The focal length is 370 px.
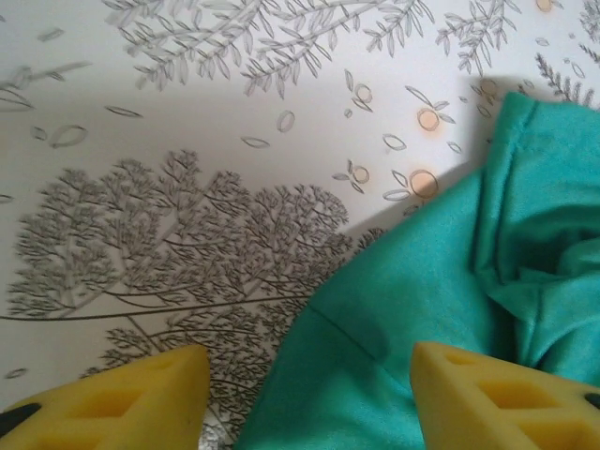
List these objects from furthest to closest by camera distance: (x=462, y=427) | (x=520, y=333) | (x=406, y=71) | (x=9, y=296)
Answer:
(x=406, y=71), (x=520, y=333), (x=9, y=296), (x=462, y=427)

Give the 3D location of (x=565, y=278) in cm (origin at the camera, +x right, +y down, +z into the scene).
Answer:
(7.8, 1.6, 10.7)

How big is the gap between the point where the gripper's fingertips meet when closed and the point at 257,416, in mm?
23

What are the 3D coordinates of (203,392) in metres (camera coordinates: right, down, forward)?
(-0.025, 0.042, 0.090)

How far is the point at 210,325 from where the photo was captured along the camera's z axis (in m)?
0.100

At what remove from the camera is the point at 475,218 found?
0.124 meters

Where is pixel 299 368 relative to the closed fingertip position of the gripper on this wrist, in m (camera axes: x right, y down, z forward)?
(-0.003, 0.005, 0.008)

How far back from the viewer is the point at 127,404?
0.072 metres

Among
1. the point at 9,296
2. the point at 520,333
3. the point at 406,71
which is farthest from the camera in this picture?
the point at 406,71

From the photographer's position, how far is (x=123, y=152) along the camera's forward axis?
0.321ft

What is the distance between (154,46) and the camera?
0.104 m

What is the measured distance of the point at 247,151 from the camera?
0.356 feet

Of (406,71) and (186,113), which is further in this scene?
(406,71)

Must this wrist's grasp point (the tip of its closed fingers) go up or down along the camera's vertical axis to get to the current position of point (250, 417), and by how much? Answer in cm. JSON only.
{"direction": "down", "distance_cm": 1.8}

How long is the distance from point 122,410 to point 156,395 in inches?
0.50

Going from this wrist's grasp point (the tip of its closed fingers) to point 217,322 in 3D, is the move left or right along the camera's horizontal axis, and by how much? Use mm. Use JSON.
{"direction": "left", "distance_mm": 26}

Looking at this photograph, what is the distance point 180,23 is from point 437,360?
0.114 m

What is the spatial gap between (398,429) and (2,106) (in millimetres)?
137

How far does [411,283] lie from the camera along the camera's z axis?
0.369 feet

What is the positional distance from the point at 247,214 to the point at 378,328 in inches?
2.00

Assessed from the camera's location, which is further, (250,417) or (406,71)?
(406,71)

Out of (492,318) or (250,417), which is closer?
(250,417)

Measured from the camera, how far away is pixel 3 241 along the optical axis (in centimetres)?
8.7

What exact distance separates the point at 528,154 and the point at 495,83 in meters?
0.037

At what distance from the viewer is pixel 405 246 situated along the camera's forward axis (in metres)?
0.115

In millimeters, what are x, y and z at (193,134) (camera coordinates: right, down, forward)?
(-31, -26, 104)

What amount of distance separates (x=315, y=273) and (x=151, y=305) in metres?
0.047
